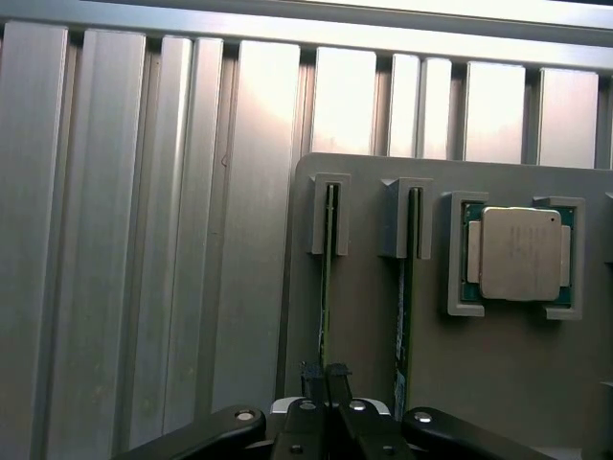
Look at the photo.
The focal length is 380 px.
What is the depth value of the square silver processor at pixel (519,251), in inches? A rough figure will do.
Approximately 7 inches

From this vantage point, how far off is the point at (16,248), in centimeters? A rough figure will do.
Approximately 19 centimeters

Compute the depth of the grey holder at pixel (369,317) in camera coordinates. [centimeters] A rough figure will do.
Approximately 18 centimeters

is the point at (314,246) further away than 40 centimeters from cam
No

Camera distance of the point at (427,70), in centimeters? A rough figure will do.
Approximately 20 centimeters

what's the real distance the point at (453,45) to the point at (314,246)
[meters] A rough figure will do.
Approximately 0.13 meters

